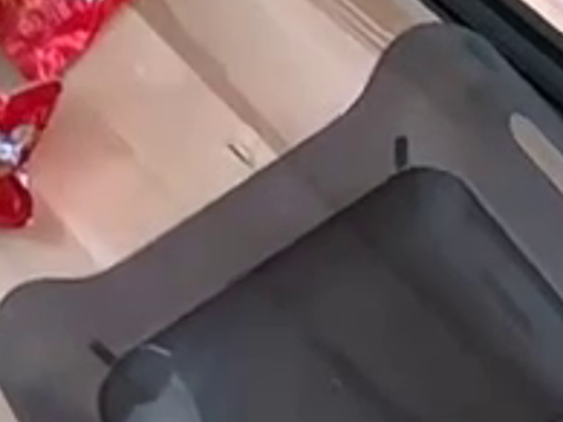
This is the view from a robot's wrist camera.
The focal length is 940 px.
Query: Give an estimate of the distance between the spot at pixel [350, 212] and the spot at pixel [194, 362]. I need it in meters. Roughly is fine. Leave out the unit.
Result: 0.09
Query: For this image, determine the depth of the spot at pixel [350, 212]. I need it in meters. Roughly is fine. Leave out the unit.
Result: 0.39
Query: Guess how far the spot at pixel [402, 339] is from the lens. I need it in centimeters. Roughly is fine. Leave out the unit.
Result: 37
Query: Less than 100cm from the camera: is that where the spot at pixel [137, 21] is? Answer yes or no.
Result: yes
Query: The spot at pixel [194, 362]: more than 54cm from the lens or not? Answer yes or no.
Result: no
